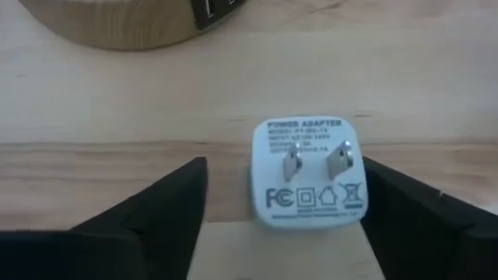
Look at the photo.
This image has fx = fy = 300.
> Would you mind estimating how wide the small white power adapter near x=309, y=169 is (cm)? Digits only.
3.3
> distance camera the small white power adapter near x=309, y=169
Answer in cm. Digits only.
8.6
